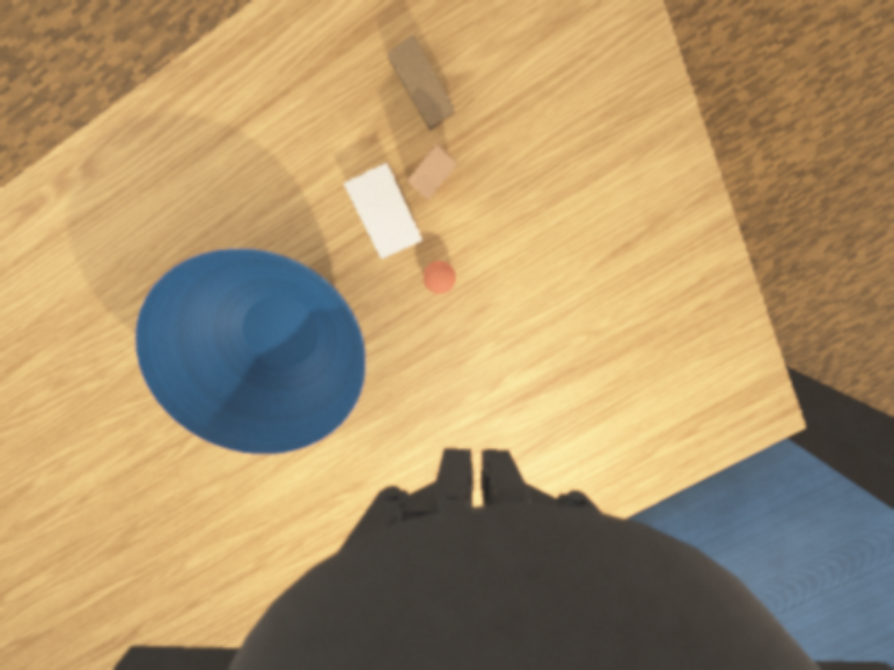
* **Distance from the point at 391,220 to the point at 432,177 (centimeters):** 6.5
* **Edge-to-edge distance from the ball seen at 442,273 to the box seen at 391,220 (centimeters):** 2.5
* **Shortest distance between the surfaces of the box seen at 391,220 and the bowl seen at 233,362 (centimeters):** 5.8
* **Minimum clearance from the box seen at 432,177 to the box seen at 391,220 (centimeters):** 1.1
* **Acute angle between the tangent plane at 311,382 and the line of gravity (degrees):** 50
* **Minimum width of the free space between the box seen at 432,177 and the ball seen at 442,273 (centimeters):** 6.2
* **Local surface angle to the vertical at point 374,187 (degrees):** 90
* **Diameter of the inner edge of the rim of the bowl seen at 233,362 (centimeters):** 20.1
